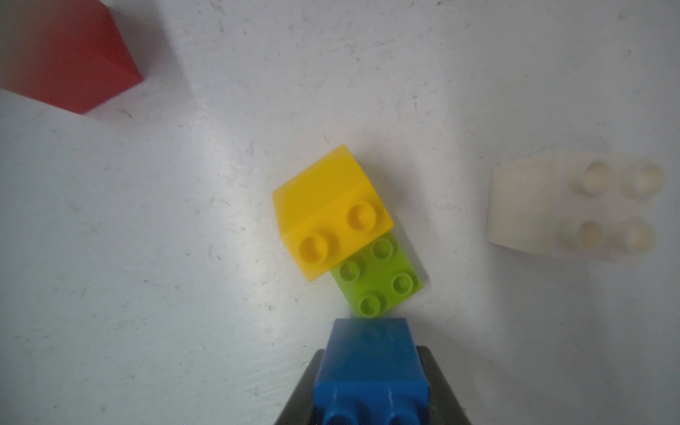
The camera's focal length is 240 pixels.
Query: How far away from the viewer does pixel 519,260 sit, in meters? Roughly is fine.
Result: Around 0.11 m.
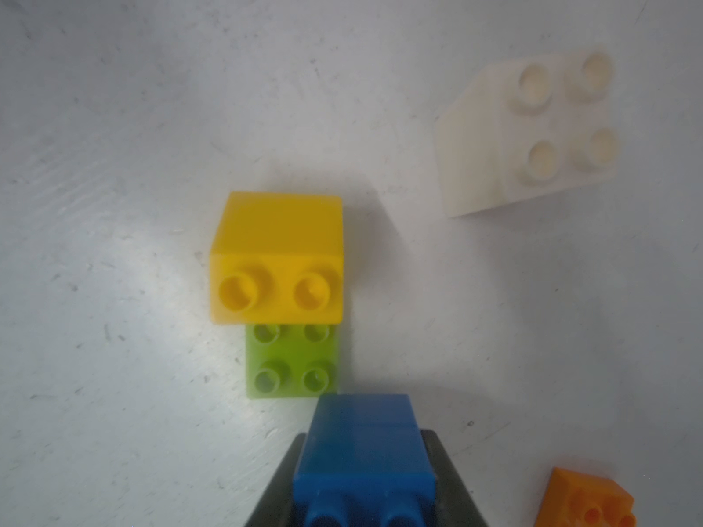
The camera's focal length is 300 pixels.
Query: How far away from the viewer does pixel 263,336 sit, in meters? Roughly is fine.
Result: Around 0.09 m.
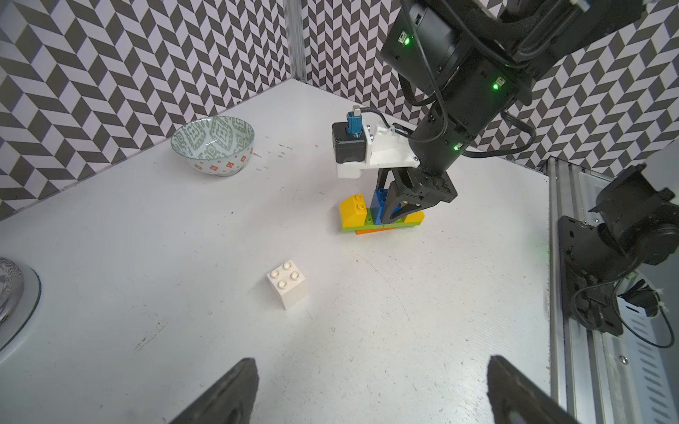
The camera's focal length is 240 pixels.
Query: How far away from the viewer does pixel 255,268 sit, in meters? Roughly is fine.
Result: Around 0.30 m.
